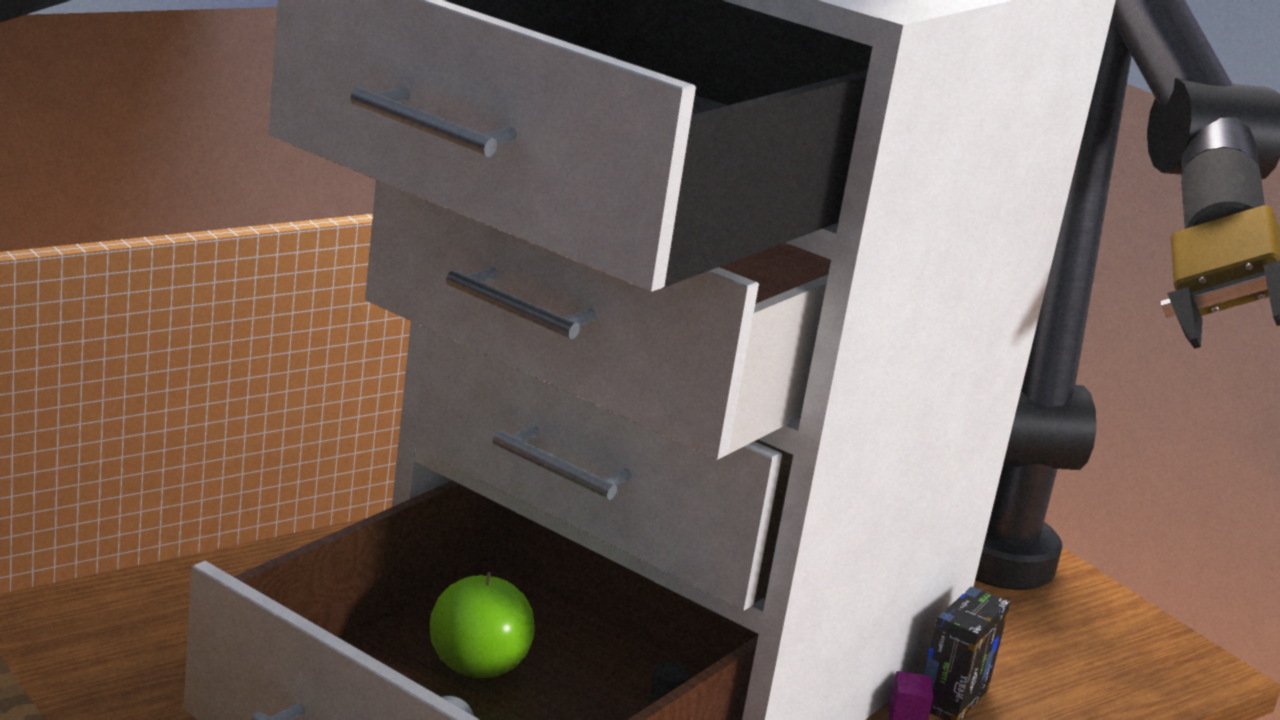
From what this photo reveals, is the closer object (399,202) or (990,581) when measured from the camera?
(399,202)

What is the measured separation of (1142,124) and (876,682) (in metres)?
5.275

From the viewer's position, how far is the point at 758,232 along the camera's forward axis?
115.2 cm

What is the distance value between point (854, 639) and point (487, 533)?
323 millimetres

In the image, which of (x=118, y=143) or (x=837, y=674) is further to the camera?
(x=118, y=143)

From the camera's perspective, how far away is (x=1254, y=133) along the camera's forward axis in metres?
1.544

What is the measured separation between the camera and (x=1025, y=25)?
4.230ft

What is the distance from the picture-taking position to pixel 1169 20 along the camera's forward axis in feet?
5.141

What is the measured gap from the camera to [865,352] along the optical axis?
1.265m

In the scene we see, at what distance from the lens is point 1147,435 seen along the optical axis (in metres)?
4.091

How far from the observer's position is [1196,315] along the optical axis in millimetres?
1410

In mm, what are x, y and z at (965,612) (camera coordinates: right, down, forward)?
(252, 195, 1506)

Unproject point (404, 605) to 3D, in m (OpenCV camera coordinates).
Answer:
(-0.183, 0.191, 1.513)

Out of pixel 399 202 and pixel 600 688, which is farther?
pixel 600 688

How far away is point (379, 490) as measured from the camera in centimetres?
205.3

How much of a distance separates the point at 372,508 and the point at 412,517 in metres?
0.589

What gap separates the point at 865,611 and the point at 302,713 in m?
0.417
